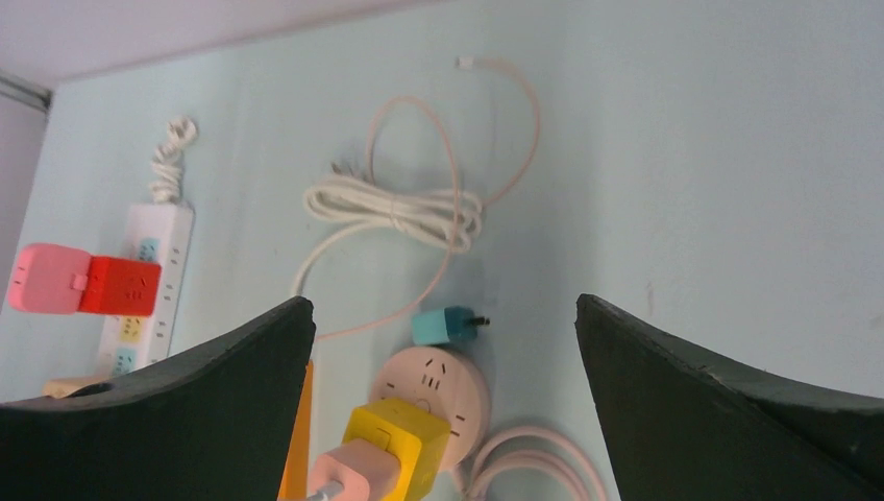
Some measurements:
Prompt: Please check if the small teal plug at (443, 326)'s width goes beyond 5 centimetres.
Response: no

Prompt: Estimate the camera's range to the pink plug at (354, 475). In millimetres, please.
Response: about 268 millimetres

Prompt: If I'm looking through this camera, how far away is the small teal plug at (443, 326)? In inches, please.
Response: about 14.2 inches

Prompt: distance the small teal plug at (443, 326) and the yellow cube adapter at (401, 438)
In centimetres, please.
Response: about 9.2 centimetres

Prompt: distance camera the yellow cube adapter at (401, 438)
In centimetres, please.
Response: about 30.6 centimetres

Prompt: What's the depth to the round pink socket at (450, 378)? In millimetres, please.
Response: about 363 millimetres

